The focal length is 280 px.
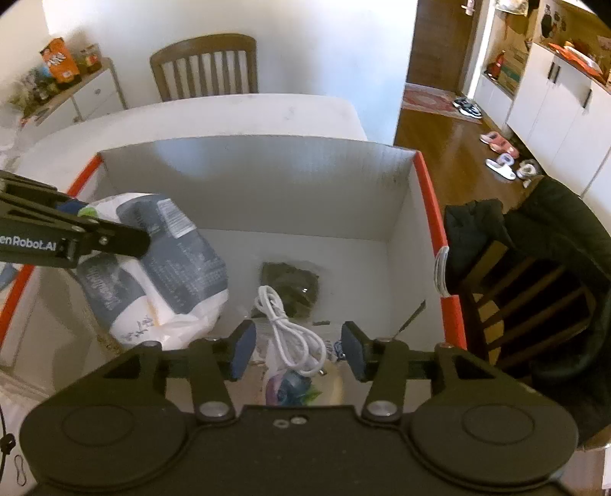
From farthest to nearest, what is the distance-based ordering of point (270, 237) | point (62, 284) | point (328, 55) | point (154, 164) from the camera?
point (328, 55) > point (270, 237) > point (154, 164) > point (62, 284)

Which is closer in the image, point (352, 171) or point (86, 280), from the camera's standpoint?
point (86, 280)

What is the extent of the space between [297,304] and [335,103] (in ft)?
1.251

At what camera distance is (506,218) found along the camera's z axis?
0.414 meters

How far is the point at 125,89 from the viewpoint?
96.1 cm

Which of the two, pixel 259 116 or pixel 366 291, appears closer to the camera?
pixel 366 291

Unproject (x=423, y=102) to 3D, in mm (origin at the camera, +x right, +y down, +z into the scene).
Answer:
(1069, -1389, 2010)

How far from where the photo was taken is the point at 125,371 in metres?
0.069

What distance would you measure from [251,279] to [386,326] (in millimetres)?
122

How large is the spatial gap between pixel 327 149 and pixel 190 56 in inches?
42.64

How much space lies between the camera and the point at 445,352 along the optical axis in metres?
0.080

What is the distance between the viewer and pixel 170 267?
0.166 m

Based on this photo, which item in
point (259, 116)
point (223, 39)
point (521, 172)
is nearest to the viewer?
point (259, 116)

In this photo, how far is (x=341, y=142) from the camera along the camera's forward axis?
187mm

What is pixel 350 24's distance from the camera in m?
0.763

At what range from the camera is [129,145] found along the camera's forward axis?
197 millimetres

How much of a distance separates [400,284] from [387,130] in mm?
1179

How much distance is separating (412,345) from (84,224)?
193 mm

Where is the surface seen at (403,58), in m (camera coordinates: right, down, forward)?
(0.406, -0.803, 0.856)

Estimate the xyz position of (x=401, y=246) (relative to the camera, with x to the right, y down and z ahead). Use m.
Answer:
(0.079, -0.013, 0.213)

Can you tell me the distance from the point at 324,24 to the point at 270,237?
996 millimetres

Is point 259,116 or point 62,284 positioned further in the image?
point 259,116

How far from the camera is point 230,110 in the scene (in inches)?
17.07
